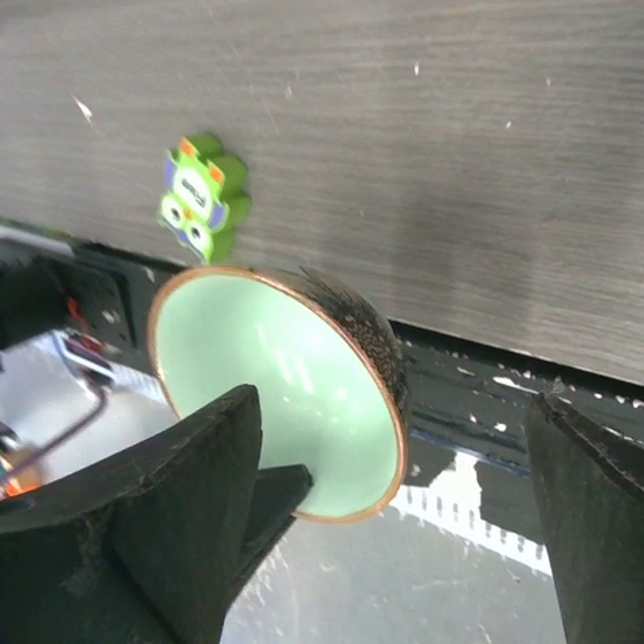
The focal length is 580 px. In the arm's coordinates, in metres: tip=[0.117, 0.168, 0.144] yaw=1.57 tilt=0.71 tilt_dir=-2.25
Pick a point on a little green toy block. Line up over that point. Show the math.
Little green toy block: at (203, 211)
Going straight down, the gripper lands at: (570, 255)
Offset right in the picture ≈ -0.214 m
Offset up in the picture ≈ -0.006 m, ignoring height (the point only appears above the landing spot because of the viewpoint)
Picture right, in the arm's axes = (cos(yaw), sin(yaw)) = (cos(1.57), sin(1.57)) = (0.001, 1.000)
Picture up, in the arm's axes = (-sin(yaw), cos(yaw)) = (-1.000, 0.001)
Move = offset right × picture right + offset up × picture up = -0.214 × (0.001, 1.000) + (-0.006) × (-1.000, 0.001) = (0.006, -0.214) m
Goal = tip + move = (0.117, 0.168) + (0.006, -0.214) = (0.123, -0.046) m
Distance to move = √(0.006² + (-0.214)²) = 0.214 m
Lined up before the move (within 0.02 m)? 0.214 ≥ 0.02, so no
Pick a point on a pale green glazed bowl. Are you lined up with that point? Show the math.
Pale green glazed bowl: at (250, 328)
Going straight down, the gripper lands at: (570, 255)
Offset right in the picture ≈ -0.101 m
Offset up in the picture ≈ -0.024 m
Picture right, in the arm's axes = (cos(yaw), sin(yaw)) = (cos(1.57), sin(1.57)) = (0.001, 1.000)
Picture up, in the arm's axes = (-sin(yaw), cos(yaw)) = (-1.000, 0.001)
Move = offset right × picture right + offset up × picture up = -0.101 × (0.001, 1.000) + (-0.024) × (-1.000, 0.001) = (0.024, -0.101) m
Goal = tip + move = (0.117, 0.168) + (0.024, -0.101) = (0.141, 0.067) m
Distance to move = √(0.024² + (-0.101)²) = 0.104 m
Lined up (within 0.02 m)? 0.104 ≥ 0.02, so no
